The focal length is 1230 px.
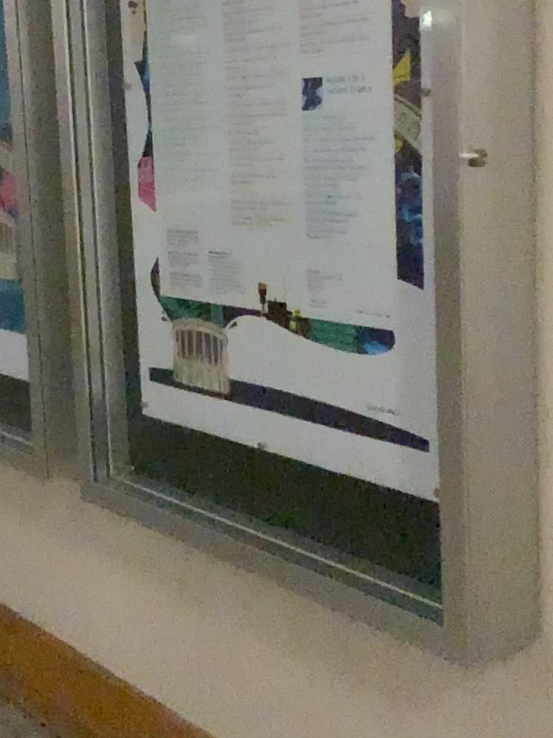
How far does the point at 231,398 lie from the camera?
232 cm

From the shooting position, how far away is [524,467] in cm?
190

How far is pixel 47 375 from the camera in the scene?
8.81 feet

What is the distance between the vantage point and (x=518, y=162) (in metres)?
1.78

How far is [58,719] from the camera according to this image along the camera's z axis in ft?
10.3

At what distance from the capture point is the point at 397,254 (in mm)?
1935

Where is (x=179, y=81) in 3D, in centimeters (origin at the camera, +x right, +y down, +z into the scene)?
(-18, -55, 230)

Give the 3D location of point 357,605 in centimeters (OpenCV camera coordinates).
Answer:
(13, 37, 201)

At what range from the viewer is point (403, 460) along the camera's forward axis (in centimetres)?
200

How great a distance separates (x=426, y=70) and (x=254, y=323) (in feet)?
2.26

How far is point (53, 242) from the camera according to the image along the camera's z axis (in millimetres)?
2620

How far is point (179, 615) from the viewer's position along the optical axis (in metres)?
2.72

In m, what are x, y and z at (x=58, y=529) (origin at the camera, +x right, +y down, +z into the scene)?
(-0.55, 0.40, 3.10)
